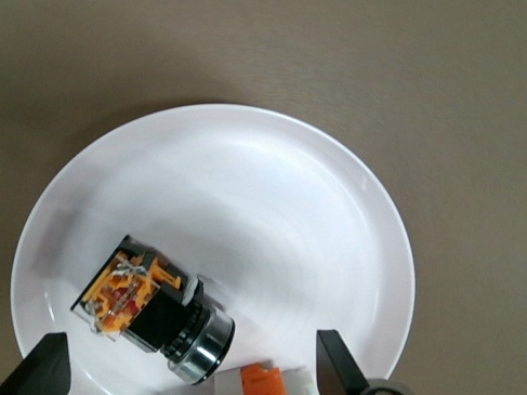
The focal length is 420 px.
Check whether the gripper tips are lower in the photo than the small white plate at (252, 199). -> Yes
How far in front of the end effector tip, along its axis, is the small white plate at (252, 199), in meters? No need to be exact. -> About 0.04 m
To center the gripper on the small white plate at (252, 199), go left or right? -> Right
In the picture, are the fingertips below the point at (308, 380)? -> No
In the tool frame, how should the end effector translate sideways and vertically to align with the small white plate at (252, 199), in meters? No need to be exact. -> Right: 0.03 m and up: 0.05 m
